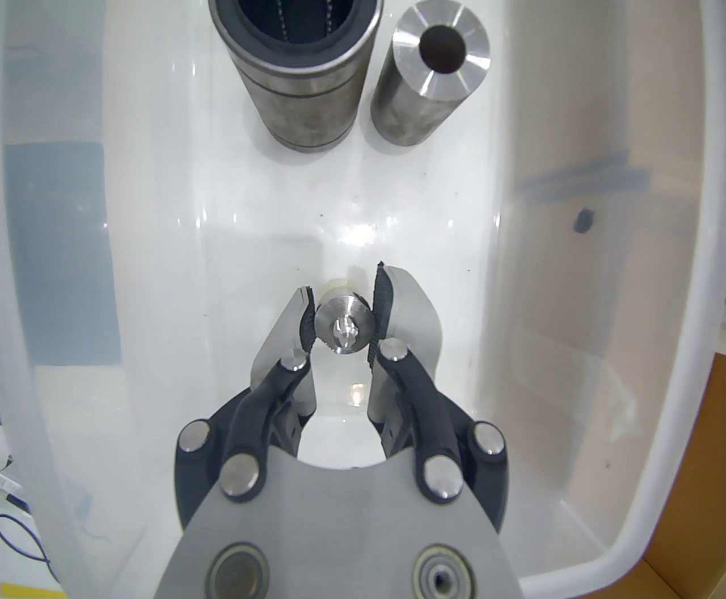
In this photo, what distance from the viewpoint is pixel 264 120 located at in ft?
0.417

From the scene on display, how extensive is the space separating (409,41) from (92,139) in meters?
0.163

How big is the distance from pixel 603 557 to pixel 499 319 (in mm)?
113

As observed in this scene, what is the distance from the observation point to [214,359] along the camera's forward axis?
158 mm

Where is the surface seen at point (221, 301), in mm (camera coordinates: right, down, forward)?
(-77, 8, 153)

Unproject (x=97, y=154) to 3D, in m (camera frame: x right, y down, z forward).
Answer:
(-0.137, -0.070, 0.133)

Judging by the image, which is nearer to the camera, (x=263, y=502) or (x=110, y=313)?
(x=263, y=502)

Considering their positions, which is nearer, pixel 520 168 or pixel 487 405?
pixel 520 168

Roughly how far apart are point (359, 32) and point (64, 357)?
0.221 meters

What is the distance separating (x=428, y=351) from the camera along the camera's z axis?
0.099m

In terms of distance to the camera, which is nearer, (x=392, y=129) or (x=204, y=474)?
(x=204, y=474)

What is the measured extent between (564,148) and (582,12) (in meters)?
0.056

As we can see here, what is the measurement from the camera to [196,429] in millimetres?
70

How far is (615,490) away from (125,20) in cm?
30.8

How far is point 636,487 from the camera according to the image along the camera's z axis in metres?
0.085

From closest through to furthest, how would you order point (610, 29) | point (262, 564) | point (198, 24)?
point (262, 564)
point (610, 29)
point (198, 24)

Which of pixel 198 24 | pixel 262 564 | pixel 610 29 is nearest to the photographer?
pixel 262 564

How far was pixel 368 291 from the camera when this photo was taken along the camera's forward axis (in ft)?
0.528

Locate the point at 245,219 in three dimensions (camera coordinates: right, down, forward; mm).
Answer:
(-61, -37, 148)

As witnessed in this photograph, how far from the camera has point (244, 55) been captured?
74mm

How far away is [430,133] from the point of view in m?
0.139

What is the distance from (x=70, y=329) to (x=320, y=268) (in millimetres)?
149

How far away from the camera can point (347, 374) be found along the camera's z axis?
0.169 meters
